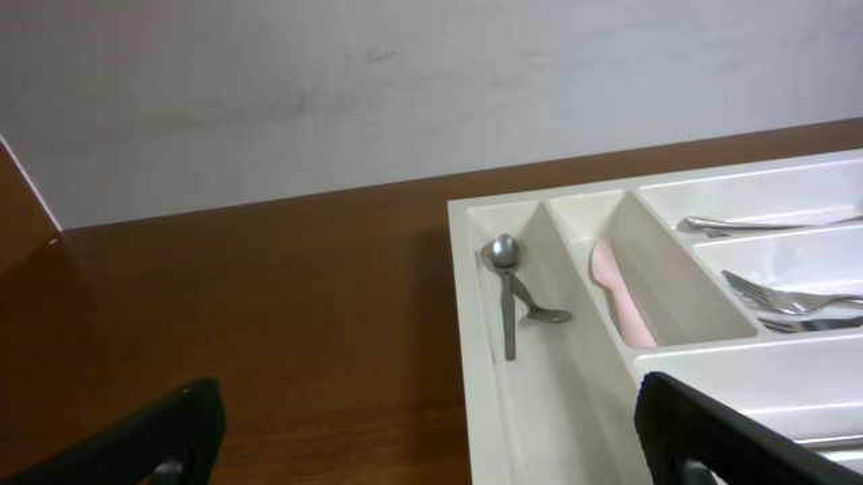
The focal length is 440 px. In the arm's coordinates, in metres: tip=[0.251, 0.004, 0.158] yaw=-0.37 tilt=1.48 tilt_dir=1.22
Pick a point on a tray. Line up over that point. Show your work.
Tray: at (553, 398)
Where the gripper would land: below the image
Error right in the image ≈ 0.060 m
Error up in the image ≈ 0.133 m
Image right, in the arm's axes = (cos(yaw), sin(yaw)) = (cos(-0.37), sin(-0.37)) = (0.932, -0.362)
Image up, in the arm's axes = (-sin(yaw), cos(yaw)) = (0.362, 0.932)
Move = error right * image right + error up * image up = 0.060 * (0.932, -0.362) + 0.133 * (0.362, 0.932) = (0.104, 0.102) m
New position = tip + move = (0.251, 0.004) + (0.104, 0.102) = (0.355, 0.106) m
Length of the move = sqrt(0.104^2 + 0.102^2) = 0.146 m
Lined up before moving (within 0.02 m)? 0.146 >= 0.02, so no
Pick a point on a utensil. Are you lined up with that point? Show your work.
Utensil: at (789, 302)
Where the gripper would land: below the image
Error right in the image ≈ 0.253 m
Error up in the image ≈ 0.198 m
Image right, in the arm's axes = (cos(yaw), sin(yaw)) = (cos(-0.37), sin(-0.37)) = (0.932, -0.362)
Image up, in the arm's axes = (-sin(yaw), cos(yaw)) = (0.362, 0.932)
Move = error right * image right + error up * image up = 0.253 * (0.932, -0.362) + 0.198 * (0.362, 0.932) = (0.307, 0.093) m
New position = tip + move = (0.251, 0.004) + (0.307, 0.093) = (0.558, 0.097) m
Length of the move = sqrt(0.307^2 + 0.093^2) = 0.321 m
Lined up (within 0.02 m)? 0.321 >= 0.02, so no
